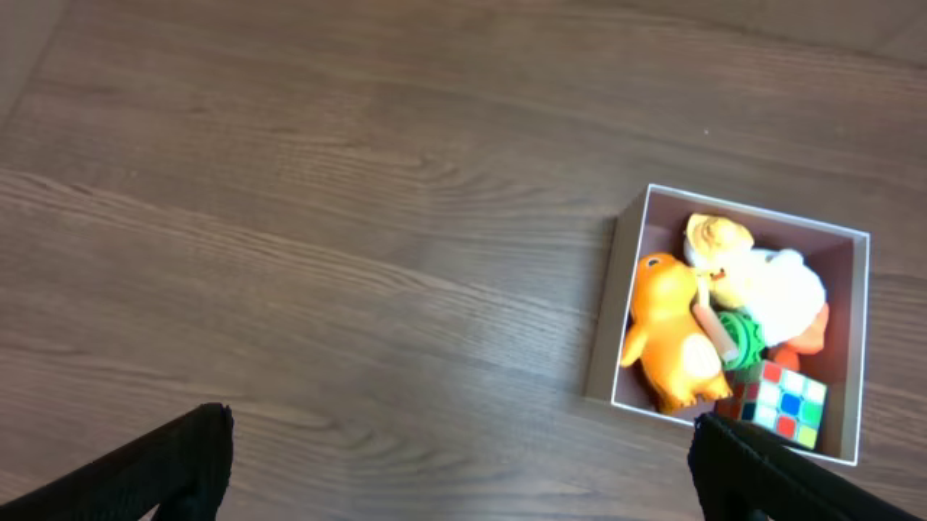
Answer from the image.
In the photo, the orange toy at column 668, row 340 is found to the right of the gripper.
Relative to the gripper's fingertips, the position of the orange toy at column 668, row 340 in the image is higher.
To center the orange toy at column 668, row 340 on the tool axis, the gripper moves 17.6 centimeters to the right and 16.8 centimeters down.
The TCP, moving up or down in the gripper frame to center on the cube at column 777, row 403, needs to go 20.9 centimeters down.
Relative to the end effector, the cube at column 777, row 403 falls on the right.
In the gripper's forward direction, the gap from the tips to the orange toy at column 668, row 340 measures 26.5 centimeters.
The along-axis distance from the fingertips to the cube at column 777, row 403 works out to 23.2 centimeters.
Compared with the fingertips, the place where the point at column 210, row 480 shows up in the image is lower.
